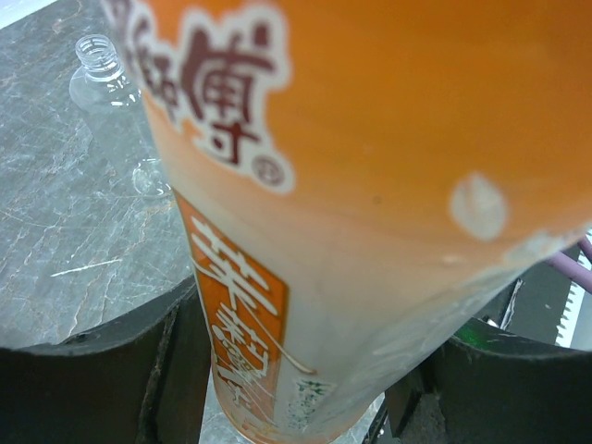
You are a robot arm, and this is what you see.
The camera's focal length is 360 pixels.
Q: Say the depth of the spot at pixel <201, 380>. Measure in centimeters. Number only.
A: 11.6
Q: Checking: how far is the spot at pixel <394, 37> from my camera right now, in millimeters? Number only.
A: 40
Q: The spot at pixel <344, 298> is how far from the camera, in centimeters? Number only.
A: 5.8
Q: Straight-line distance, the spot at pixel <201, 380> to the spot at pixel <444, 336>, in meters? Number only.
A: 0.080
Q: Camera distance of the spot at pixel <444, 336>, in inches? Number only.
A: 2.9
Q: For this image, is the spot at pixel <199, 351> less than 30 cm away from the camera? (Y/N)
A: Y
